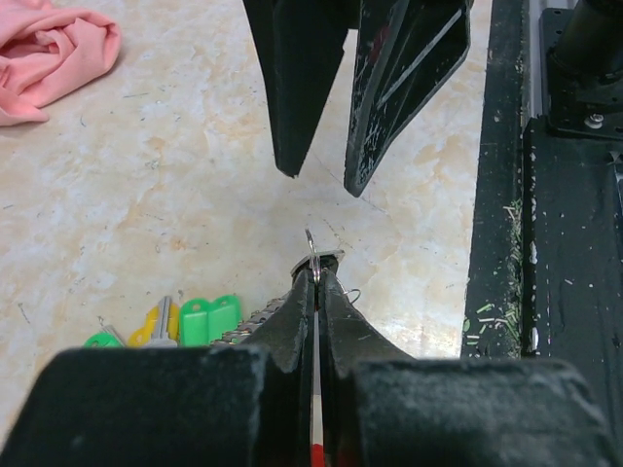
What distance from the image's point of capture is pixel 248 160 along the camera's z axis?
0.324 m

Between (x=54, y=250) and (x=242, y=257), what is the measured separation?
5.63 inches

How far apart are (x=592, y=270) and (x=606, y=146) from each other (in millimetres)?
124

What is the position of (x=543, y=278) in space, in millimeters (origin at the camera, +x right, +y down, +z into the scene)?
(154, 30, 255)

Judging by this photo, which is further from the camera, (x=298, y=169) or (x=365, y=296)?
(x=365, y=296)

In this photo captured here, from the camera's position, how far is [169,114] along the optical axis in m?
0.359

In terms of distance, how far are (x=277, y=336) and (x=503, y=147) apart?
33.0 cm

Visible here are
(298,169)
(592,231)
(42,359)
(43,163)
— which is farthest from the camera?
(43,163)

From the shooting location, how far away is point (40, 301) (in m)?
0.260

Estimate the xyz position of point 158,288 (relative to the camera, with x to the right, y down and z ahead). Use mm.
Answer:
(-110, 38, 263)

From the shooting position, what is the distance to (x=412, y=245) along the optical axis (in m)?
0.274

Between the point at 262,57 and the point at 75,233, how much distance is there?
0.227 meters

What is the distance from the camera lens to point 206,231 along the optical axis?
0.940ft

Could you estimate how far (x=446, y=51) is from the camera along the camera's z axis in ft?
0.511

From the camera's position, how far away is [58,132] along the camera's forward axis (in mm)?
350

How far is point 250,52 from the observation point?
0.409m

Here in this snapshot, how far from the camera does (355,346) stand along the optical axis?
3.13 inches

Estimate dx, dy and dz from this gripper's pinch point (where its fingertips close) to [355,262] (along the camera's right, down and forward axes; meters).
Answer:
(0.027, 0.001, 0.119)

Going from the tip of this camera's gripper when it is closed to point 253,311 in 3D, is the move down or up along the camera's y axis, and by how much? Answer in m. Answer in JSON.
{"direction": "down", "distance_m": 0.032}

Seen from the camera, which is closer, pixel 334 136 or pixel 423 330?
pixel 423 330

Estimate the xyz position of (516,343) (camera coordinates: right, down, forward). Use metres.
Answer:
(0.133, 0.073, 0.250)

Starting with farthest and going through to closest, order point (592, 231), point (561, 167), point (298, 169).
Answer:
point (561, 167) > point (592, 231) > point (298, 169)

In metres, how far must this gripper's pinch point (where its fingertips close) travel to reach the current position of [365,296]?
0.113

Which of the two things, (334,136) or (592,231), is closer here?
(592,231)

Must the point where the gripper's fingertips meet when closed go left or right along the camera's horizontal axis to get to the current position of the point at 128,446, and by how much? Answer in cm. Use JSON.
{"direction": "left", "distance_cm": 1.6}

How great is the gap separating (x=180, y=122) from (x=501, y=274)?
11.97 inches

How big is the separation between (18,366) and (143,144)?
0.195 metres
